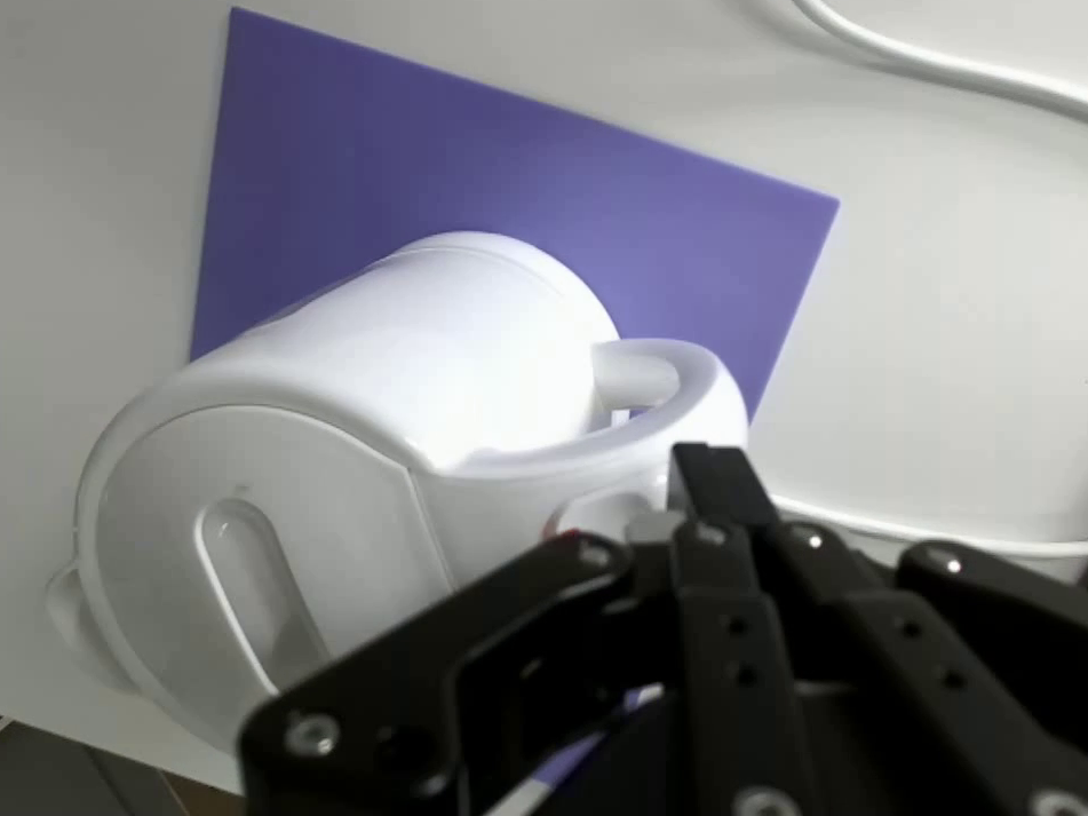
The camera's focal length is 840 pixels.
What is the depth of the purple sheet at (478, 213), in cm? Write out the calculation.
Actual size ≈ 26.6 cm
Endpoints: (210, 181), (817, 255)
Apparent size = √((817 - 210)² + (255 - 181)²) = 611 px
Distance from the camera = focal length × actual size / apparent size = 840 × 26.6 / 611 = 36.6 cm
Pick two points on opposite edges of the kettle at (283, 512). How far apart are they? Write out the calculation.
Actual size ≈ 22.2 cm
Endpoints: (62, 637), (614, 327)
Apparent size = √((614 - 62)² + (637 - 327)²) = 633 px
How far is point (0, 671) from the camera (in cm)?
51.7
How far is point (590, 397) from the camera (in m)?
0.299
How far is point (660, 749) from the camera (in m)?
0.086
